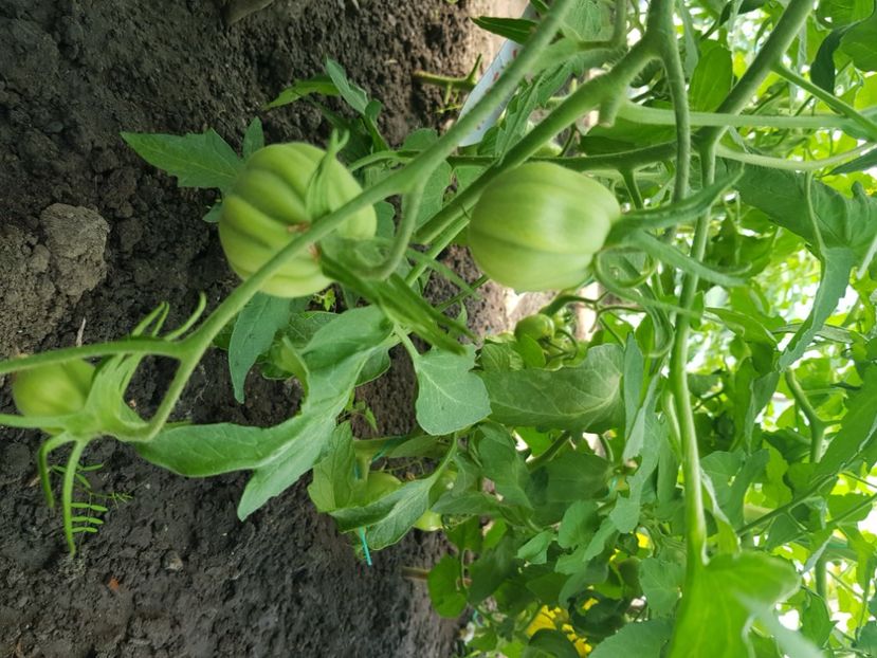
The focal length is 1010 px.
The extra depth of the serrated green leaf at pixel x=561, y=394 over the thick green stem at pixel x=686, y=397 is 111 millimeters.
The ribbed green tomato at pixel x=285, y=215 has a depth from the camera of 381 millimeters.
As far as I can tell, the surface at x=17, y=221 is 561 millimeters from the camera.
